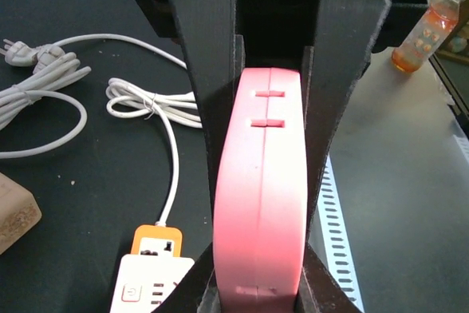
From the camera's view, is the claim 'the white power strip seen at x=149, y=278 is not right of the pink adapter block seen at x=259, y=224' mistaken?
No

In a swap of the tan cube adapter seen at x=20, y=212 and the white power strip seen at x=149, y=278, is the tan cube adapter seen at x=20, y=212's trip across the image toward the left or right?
Right

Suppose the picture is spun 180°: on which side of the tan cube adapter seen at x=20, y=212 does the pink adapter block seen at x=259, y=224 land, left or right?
Left

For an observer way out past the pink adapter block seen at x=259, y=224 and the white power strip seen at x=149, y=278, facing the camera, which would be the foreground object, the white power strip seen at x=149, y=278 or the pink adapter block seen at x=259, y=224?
The white power strip

